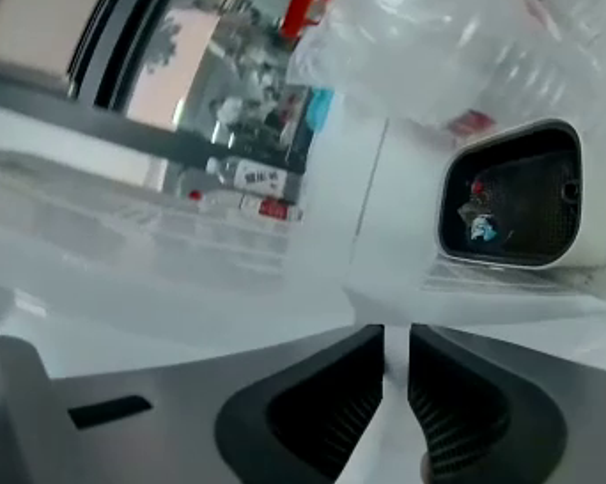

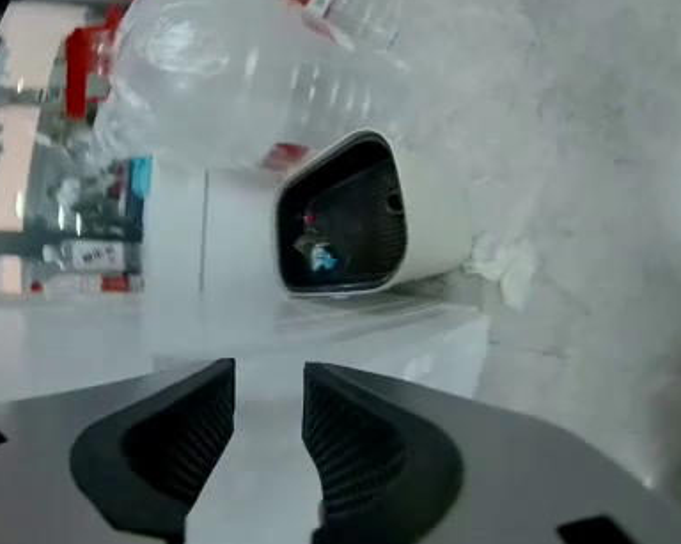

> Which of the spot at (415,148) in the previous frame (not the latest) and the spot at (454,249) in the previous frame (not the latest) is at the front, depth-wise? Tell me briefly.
The spot at (454,249) in the previous frame (not the latest), by the look of it.
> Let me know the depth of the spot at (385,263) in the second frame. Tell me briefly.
It's about 33.7 centimeters away.
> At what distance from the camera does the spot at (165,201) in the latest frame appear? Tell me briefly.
Maybe 39.4 centimeters.
